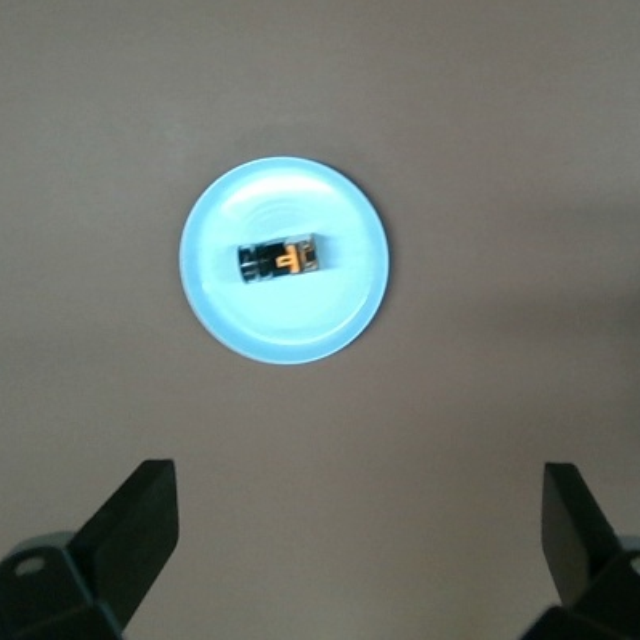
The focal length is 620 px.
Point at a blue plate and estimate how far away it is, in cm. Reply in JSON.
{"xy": [286, 320], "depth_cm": 56.8}
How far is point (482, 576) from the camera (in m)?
0.600
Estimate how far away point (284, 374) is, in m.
0.580
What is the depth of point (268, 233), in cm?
55.6
